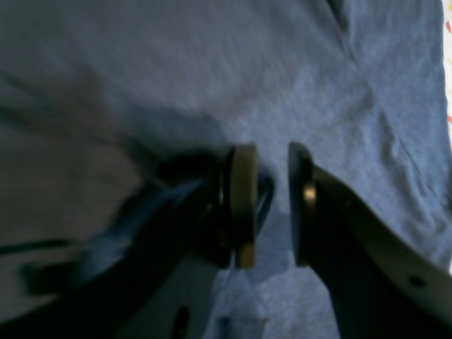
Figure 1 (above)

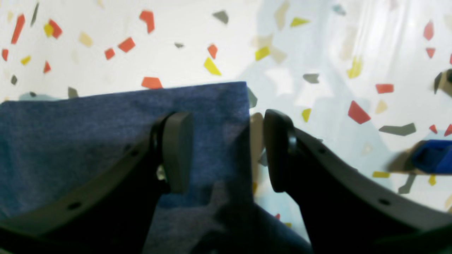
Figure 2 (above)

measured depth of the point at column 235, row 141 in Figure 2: 0.122 meters
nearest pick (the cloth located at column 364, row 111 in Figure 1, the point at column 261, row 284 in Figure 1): The point at column 261, row 284 in Figure 1
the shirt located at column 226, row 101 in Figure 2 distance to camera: 0.118 meters
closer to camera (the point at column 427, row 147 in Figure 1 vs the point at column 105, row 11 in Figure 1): The point at column 105, row 11 in Figure 1
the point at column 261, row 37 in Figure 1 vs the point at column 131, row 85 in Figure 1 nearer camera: The point at column 131, row 85 in Figure 1
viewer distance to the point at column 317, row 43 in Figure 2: 0.110 meters
